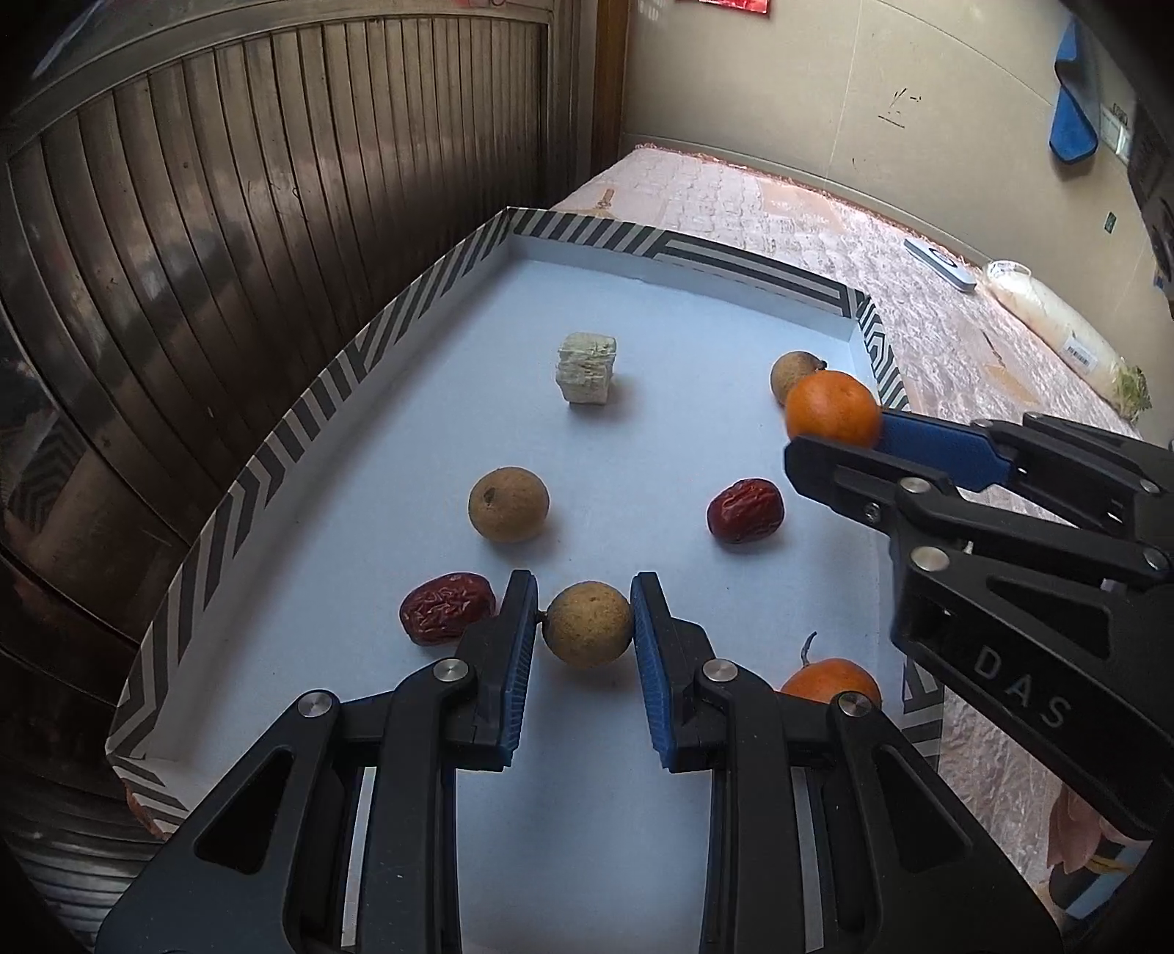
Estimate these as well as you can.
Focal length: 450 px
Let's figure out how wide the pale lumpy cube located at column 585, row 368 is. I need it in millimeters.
21 millimeters
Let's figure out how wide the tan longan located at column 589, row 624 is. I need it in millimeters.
23 millimeters
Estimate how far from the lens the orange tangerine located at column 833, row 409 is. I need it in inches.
4.4 inches
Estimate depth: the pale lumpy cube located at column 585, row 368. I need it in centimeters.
16.5 centimeters
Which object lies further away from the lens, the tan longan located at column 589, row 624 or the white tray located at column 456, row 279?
the white tray
